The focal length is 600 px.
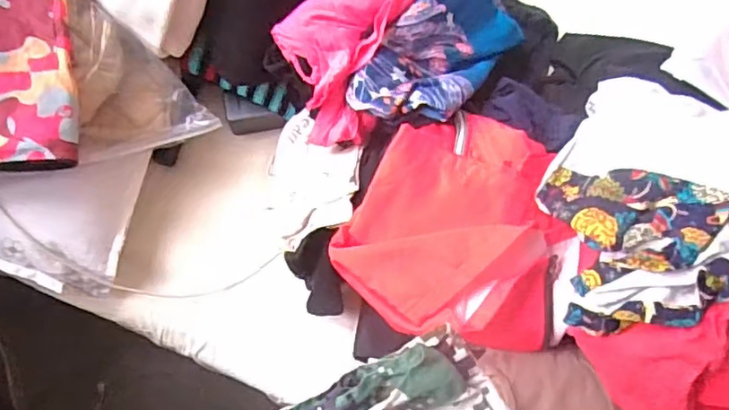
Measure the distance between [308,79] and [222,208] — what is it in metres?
0.247

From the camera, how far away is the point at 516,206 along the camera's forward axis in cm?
66.6

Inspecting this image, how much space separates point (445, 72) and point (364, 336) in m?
0.350

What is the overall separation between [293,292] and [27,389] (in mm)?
647

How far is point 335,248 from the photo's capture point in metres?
0.651

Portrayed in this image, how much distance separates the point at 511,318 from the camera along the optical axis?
65.6 cm

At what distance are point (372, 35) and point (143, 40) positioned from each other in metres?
0.278

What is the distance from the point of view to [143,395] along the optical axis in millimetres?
1206

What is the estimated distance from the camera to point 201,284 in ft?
2.681

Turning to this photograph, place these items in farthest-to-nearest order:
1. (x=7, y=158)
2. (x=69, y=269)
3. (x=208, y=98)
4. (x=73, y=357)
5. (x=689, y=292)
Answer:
(x=73, y=357) → (x=208, y=98) → (x=69, y=269) → (x=7, y=158) → (x=689, y=292)

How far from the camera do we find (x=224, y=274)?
0.823 meters

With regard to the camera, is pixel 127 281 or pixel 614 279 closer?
pixel 614 279

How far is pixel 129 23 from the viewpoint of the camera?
28.40 inches

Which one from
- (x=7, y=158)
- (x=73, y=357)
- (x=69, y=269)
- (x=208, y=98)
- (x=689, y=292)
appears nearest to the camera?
(x=689, y=292)

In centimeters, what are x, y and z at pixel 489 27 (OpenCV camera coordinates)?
(15.9, -22.6, 75.4)

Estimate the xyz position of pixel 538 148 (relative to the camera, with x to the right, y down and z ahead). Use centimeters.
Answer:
(20.1, -6.5, 68.6)

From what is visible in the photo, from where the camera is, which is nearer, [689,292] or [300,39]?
[689,292]

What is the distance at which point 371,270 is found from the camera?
25.46 inches

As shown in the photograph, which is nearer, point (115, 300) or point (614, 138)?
point (614, 138)

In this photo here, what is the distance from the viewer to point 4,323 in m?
1.120

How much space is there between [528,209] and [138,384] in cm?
89.8

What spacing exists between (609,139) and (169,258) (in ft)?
1.893

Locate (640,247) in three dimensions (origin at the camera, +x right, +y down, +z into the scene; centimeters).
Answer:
(28.5, 4.3, 61.4)
